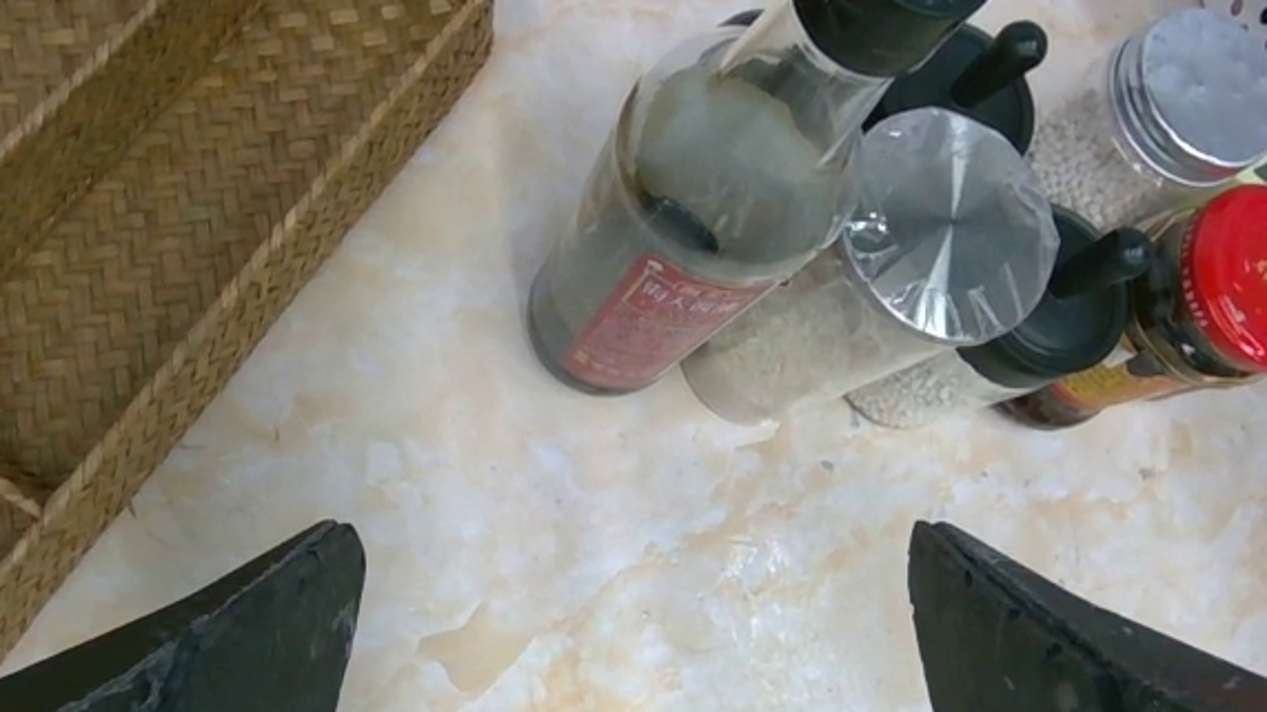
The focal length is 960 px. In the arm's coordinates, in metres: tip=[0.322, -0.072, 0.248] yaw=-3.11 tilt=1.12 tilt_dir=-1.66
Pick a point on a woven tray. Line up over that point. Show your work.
Woven tray: at (3, 242)
Spot straight below the gripper: (484, 606)
Error right in the image ≈ -0.174 m
Error up in the image ≈ 0.120 m
Image right, in the arm's axes = (cos(yaw), sin(yaw)) = (cos(-3.11), sin(-3.11)) = (-1.000, -0.032)
Image up, in the arm's axes = (-sin(yaw), cos(yaw)) = (0.032, -1.000)
Move = error right × image right + error up × image up = -0.174 × (-1.000, -0.032) + 0.120 × (0.032, -1.000) = (0.178, -0.114) m
Target = tip + move = (0.322, -0.072) + (0.178, -0.114) = (0.500, -0.186) m
Distance to move = √(0.178² + (-0.114)²) = 0.211 m
Already lined up (within 0.02 m)? 0.211 ≥ 0.02, so no
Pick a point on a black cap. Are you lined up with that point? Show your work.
Black cap: at (1061, 342)
Spot straight below the gripper: (484, 606)
Error right in the image ≈ 0.179 m
Error up in the image ≈ 0.085 m
Image right, in the arm's axes = (cos(yaw), sin(yaw)) = (cos(-3.11), sin(-3.11)) = (-1.000, -0.032)
Image up, in the arm's axes = (-sin(yaw), cos(yaw)) = (0.032, -1.000)
Move = error right × image right + error up × image up = 0.179 × (-1.000, -0.032) + 0.085 × (0.032, -1.000) = (-0.176, -0.091) m
Target = tip + move = (0.322, -0.072) + (-0.176, -0.091) = (0.146, -0.163) m
Distance to move = √((-0.176)² + (-0.091)²) = 0.198 m
Lined up (within 0.02 m)? 0.198 ≥ 0.02, so no
